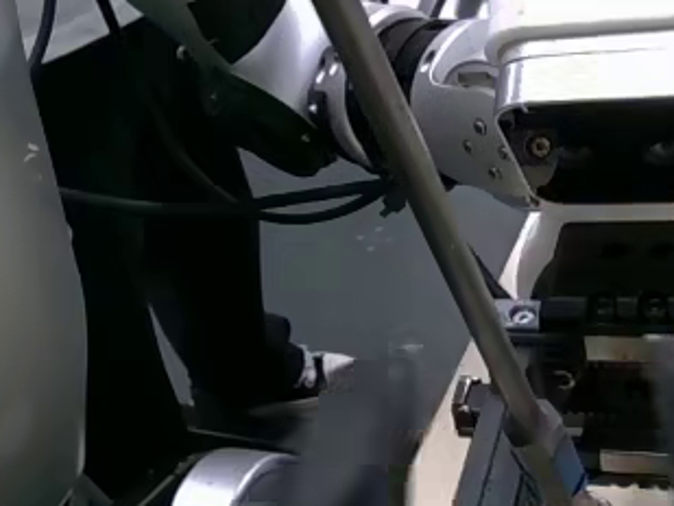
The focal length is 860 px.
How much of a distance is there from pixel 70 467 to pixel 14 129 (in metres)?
0.138

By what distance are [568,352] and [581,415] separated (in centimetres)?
1.8

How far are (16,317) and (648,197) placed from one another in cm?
20.4

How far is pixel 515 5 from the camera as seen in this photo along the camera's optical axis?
5.53 inches

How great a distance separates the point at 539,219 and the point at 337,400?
0.354ft

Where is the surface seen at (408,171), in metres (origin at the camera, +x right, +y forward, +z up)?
(0.007, 0.080, 0.008)

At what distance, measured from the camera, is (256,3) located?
0.338 m

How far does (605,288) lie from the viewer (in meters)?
0.165

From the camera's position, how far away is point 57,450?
1.056 feet

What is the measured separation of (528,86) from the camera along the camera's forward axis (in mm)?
137

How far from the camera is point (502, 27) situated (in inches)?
5.53

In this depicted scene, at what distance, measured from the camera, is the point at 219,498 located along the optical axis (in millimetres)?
458

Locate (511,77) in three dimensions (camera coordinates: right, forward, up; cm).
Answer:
(2.9, 14.0, 2.9)

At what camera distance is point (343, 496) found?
72 millimetres

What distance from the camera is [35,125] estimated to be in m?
0.289

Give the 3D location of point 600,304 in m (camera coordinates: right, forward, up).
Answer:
(0.052, 0.165, -0.010)
